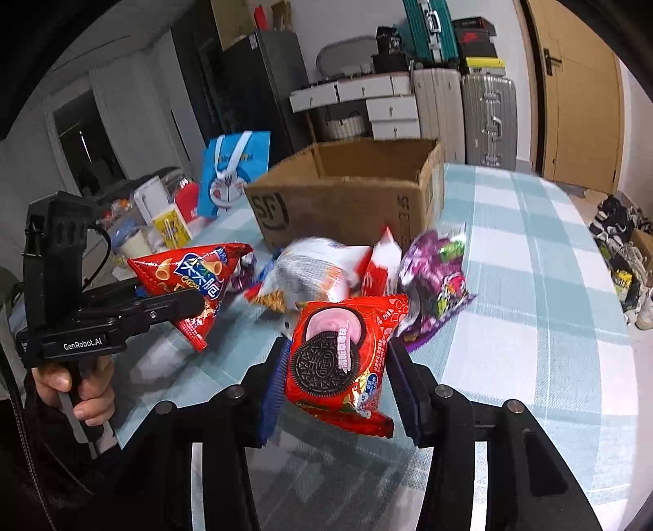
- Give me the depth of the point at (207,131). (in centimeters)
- 236.1 cm
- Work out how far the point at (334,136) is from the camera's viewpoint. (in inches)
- 71.9 in
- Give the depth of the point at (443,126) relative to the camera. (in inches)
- 54.8 in
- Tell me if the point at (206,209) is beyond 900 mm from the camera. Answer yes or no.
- no
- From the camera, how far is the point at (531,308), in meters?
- 0.196 m
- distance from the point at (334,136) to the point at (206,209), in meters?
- 1.530 m
